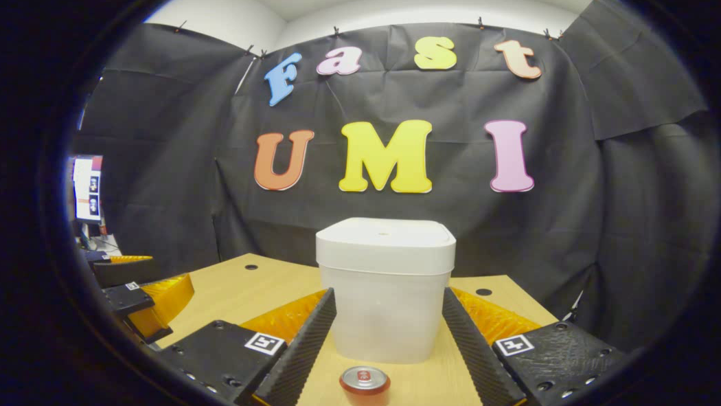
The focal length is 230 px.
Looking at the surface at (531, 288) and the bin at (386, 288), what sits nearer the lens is the bin at (386, 288).
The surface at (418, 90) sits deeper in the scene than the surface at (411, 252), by 515 mm.
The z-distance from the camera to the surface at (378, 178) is 816 mm.
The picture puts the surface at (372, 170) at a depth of 822 mm.
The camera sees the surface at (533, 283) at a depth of 620 mm.
